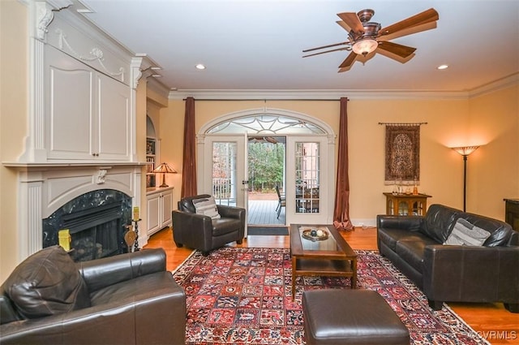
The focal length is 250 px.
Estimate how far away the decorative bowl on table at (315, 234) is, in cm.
320.7
